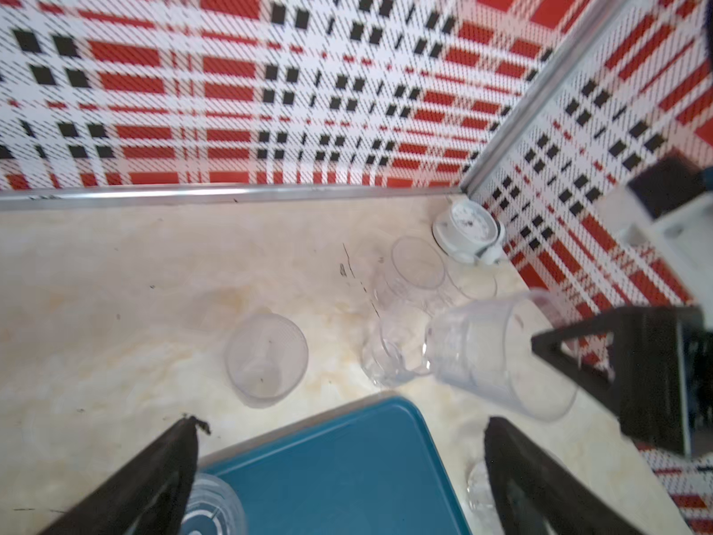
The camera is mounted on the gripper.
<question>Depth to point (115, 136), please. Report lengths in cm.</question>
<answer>40.0 cm from the camera.</answer>
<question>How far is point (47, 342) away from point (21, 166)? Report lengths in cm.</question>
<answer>It's about 25.3 cm.</answer>
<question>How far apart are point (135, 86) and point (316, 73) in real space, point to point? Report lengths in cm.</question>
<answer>About 23.9 cm, straight-line.</answer>
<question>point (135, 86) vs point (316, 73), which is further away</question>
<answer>Point (316, 73) sits farther back.</answer>
